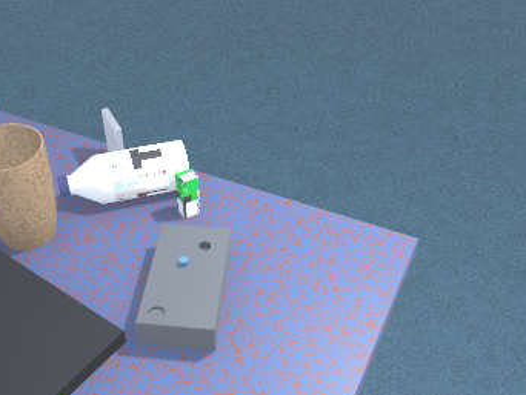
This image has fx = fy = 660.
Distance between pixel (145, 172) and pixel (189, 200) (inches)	3 in
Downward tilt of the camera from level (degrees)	41 deg
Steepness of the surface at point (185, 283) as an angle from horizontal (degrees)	0 deg
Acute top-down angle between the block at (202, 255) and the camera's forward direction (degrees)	3 deg
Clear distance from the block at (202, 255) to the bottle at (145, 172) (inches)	3 in
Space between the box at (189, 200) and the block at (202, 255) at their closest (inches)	2 in
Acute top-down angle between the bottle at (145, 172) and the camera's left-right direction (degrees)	18 deg
